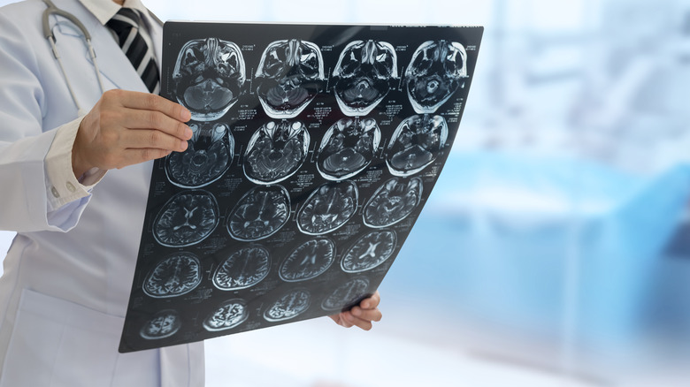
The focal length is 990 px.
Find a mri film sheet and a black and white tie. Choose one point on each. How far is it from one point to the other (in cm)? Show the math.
Mri film sheet: pixel (292, 170), depth ≈ 115.1 cm
Black and white tie: pixel (135, 46), depth ≈ 138.2 cm
Gap across the image ≈ 29.4 cm
Depth gap = 138.2 − 115.1 = 23.1 cm
Straight-line distance = √(gap across the image² + depth gap²) = √(29.4² + 23.1²) = 37.4 cm
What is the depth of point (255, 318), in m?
1.32
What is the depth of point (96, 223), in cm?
127.7
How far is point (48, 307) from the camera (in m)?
1.27
